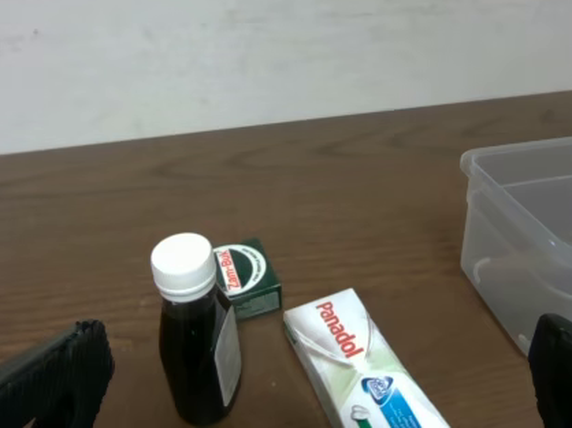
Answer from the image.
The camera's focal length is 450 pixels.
(1) A scan reads the image's pixels row by row starting from the top. Which does it reach first, the bottle located at (x=199, y=343) or the white cap located at (x=184, y=259)?
Solution: The white cap
(2) Someone sharing the camera's viewpoint is told to glance toward the white cap located at (x=184, y=259). With 12 o'clock straight ahead, should they glance nearer 3 o'clock or 9 o'clock?
Solution: 9 o'clock
(3) If the robot's leftward approach in the camera view was meant to end in line with the white cap located at (x=184, y=259), which error did it make, stopped short or overshot?
Solution: Stopped short
(4) Suppose someone pokes the bottle located at (x=199, y=343) so it slides right in the picture; does it go toward the centre or away from the centre of the frame?
Solution: Toward the centre
(5) If the bottle located at (x=199, y=343) were slid right in the camera's view with the gripper held still, would the two get closer?
Solution: Yes
